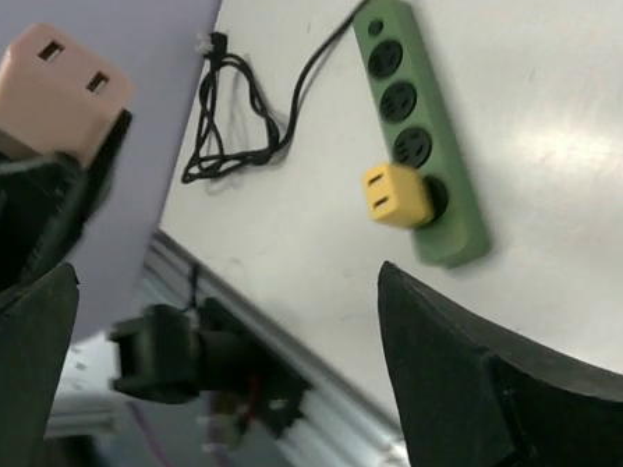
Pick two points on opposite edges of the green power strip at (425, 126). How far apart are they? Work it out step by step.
True size ≈ 5.2 cm
Edge pixels: (385, 140), (449, 119)
Size in the image = √((449 − 385)² + (140 − 119)²) = 67 px
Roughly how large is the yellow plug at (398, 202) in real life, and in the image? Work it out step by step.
True size ≈ 5.0 cm
Edge pixels: (385, 163), (407, 228)
Size in the image = √((407 − 385)² + (228 − 163)²) = 69 px
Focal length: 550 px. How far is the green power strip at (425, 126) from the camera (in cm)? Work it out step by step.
Distance = focal length × true size ÷ size in the image = 550 × 5.2 ÷ 67 = 42.7 cm
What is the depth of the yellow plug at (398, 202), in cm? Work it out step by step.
Distance = focal length × true size ÷ size in the image = 550 × 5.0 ÷ 69 = 39.9 cm
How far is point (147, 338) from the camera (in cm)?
51.0
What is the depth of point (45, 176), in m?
0.191
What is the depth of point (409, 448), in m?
0.117
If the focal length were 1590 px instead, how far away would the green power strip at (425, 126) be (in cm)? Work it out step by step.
Distance = focal length × true size ÷ size in the image = 1590 × 5.2 ÷ 67 = 123.4 cm
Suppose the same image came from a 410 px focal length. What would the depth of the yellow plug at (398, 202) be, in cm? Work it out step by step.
Distance = focal length × true size ÷ size in the image = 410 × 5.0 ÷ 69 = 29.7 cm
